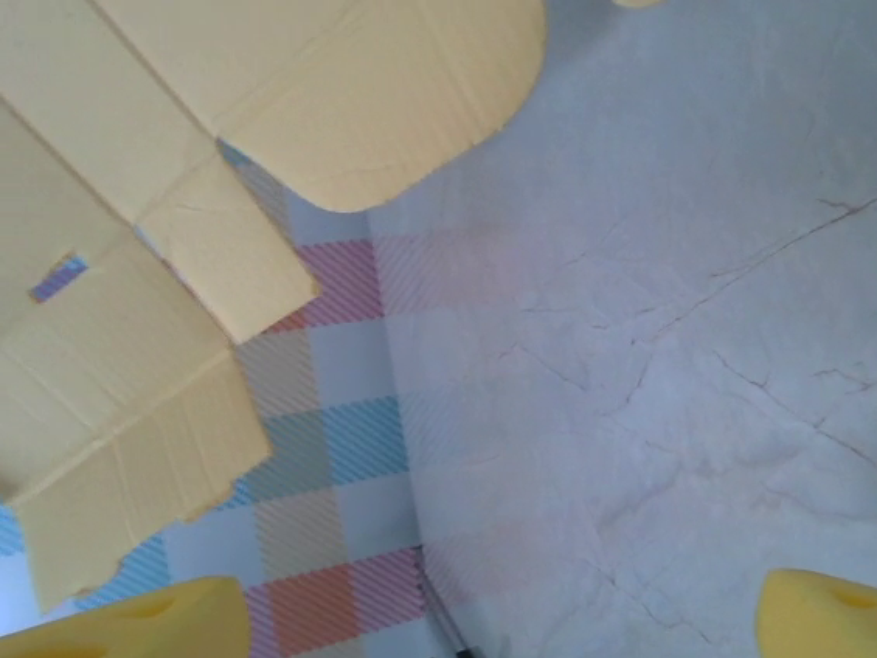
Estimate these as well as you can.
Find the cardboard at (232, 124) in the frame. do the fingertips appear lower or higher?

lower

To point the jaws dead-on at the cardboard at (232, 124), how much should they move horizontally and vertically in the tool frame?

7cm to the left and 6cm up

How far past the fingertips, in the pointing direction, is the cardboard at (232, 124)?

11cm

